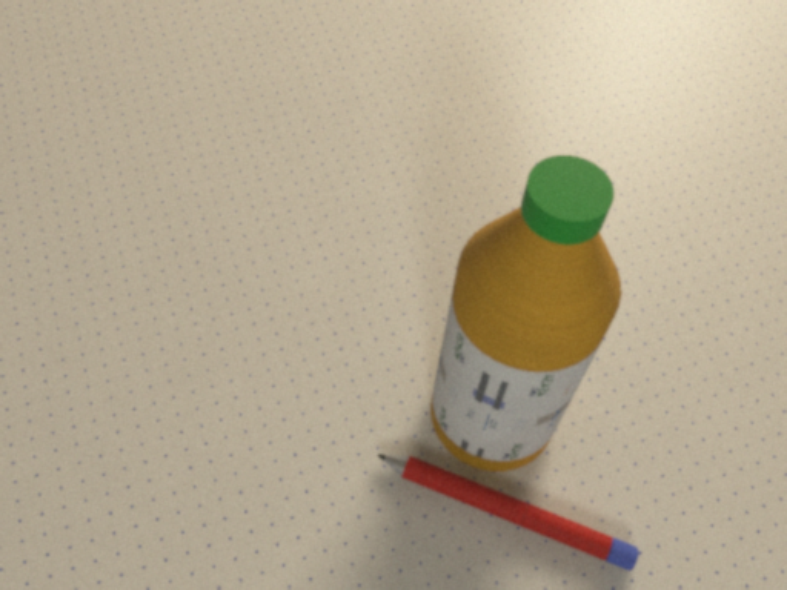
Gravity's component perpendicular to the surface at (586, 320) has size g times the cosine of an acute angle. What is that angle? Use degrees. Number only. 61
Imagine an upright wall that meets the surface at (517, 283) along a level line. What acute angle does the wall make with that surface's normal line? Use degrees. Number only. 61
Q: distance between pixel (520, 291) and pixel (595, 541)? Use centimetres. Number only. 15.3
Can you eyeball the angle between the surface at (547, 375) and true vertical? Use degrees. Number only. 0
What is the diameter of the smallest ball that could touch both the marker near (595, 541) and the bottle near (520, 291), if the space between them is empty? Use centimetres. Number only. 0.9
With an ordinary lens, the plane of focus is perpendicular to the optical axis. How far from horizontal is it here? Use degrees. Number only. 33
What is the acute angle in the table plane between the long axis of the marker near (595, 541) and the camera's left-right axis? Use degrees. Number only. 22
